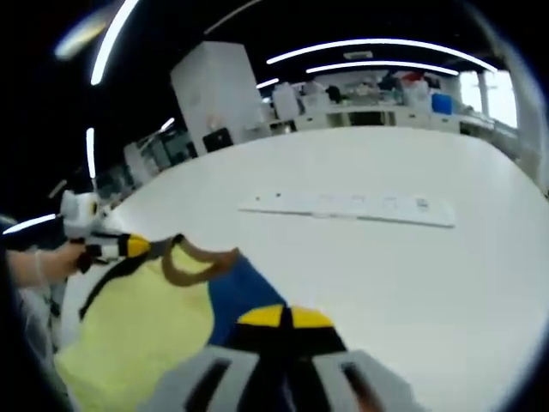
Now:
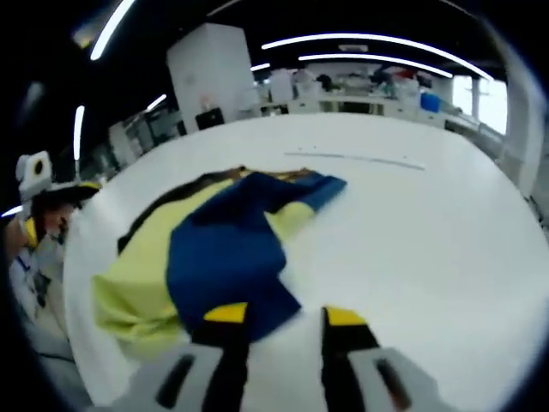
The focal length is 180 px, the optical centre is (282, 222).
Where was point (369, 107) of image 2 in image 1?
[380, 116]
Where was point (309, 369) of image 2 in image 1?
out of view
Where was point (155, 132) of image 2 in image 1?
[171, 152]
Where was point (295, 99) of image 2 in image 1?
[302, 114]
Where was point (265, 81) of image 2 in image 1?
[271, 98]
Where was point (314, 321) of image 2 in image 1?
out of view
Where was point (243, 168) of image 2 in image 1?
[180, 236]
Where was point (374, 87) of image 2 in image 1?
[384, 95]
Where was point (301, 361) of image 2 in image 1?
out of view
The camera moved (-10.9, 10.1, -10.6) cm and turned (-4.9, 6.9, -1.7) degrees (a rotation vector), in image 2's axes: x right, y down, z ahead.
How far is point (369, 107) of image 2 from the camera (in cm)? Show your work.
Match in image 1: (380, 116)
Lens distortion: too large to triangulate
Estimated depth ≈ 232.6 cm
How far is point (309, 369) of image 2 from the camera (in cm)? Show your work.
Match in image 1: out of view, so can't triangulate
Estimated depth ≈ 9.0 cm
